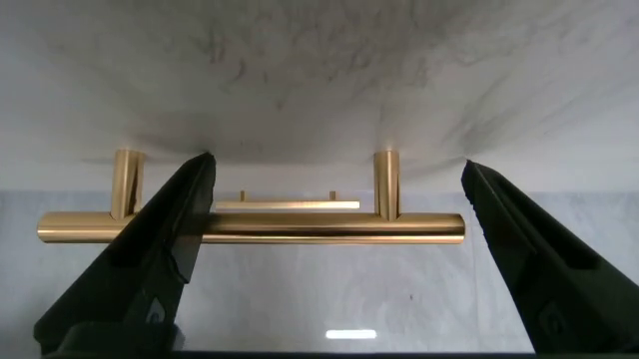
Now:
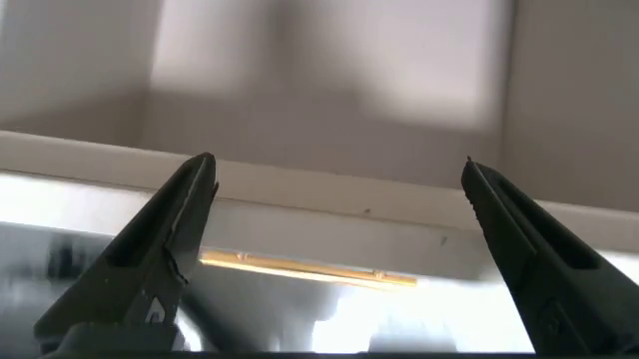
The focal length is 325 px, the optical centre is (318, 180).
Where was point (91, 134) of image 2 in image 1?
out of view
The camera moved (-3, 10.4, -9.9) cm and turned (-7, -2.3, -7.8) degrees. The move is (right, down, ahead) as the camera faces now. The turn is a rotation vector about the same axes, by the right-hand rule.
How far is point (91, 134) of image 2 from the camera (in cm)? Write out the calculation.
Match in image 1: out of view, so can't triangulate
Depth ≈ 23.0 cm
